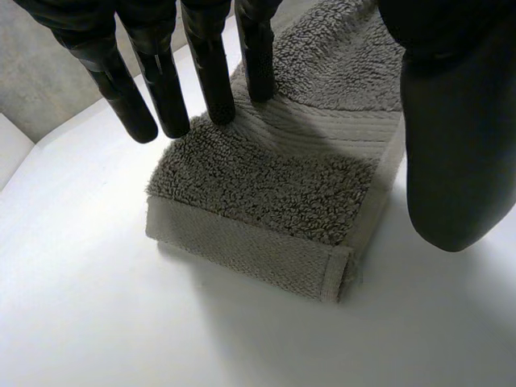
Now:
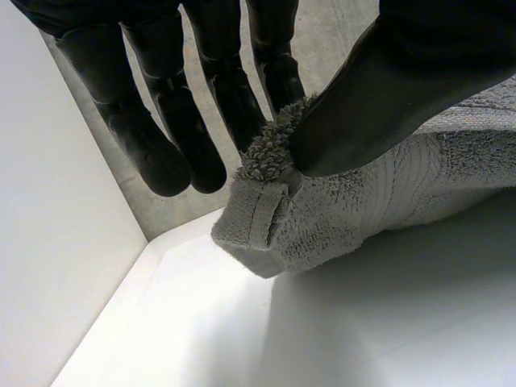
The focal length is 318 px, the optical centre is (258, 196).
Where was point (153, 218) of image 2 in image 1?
[33, 119]
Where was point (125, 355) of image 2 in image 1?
[1, 233]
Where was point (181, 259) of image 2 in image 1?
[57, 150]
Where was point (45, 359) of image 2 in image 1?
out of view
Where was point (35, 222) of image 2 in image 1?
out of view
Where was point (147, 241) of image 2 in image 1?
[34, 143]
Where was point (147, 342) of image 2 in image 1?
[18, 219]
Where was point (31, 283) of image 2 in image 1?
out of view
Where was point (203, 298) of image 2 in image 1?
[65, 176]
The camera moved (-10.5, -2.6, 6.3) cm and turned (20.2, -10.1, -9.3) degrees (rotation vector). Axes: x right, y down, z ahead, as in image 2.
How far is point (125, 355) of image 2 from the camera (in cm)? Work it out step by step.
Same point in image 1: (1, 233)
Lens distortion: small
Corrected for the turn = (1, 233) rotated by (-20.2, 10.1, 9.3) degrees = (56, 306)
Shift in x = 56 − 125 = -69 px
Pixels from centre = 56 − 258 = -202 px
Depth = (focal length × move right − pixels from centre × move ahead) ÷ shift = (318 × (-10.5) − (-202) × 6.3) ÷ (-69) = (-3339 − (-1272.6)) ÷ (-69) = -2066.4 ÷ (-69) = 29.9 cm
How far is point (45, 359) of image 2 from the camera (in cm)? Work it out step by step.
Same point in image 1: out of view, so can't triangulate
Depth by eye ≈ 31.1 cm
